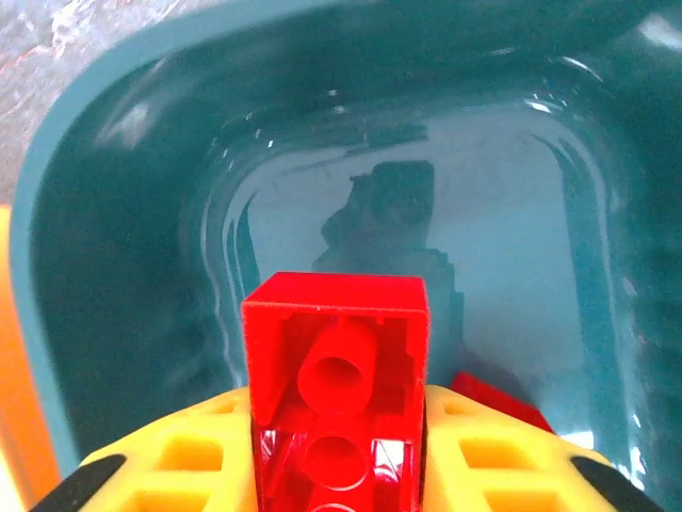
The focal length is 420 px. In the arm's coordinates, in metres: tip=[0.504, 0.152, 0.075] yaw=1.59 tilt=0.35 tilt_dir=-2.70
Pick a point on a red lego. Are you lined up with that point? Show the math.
Red lego: at (337, 341)
Going straight down, the gripper lands at: (347, 409)
Offset right in the image ≈ 0.001 m
Offset up in the image ≈ 0.023 m
Image right, in the arm's axes = (cos(yaw), sin(yaw)) = (cos(1.59), sin(1.59)) = (-0.019, 1.000)
Image up, in the arm's axes = (-sin(yaw), cos(yaw)) = (-1.000, -0.019)
Move = offset right × image right + offset up × image up = 0.001 × (-0.019, 1.000) + 0.023 × (-1.000, -0.019) = (-0.023, 0.001) m
Target = tip + move = (0.504, 0.152) + (-0.023, 0.001) = (0.481, 0.153) m
Length of the move = √((-0.023)² + 0.001²) = 0.023 m
Lined up (within 0.02 m)? 0.023 ≥ 0.02, so no
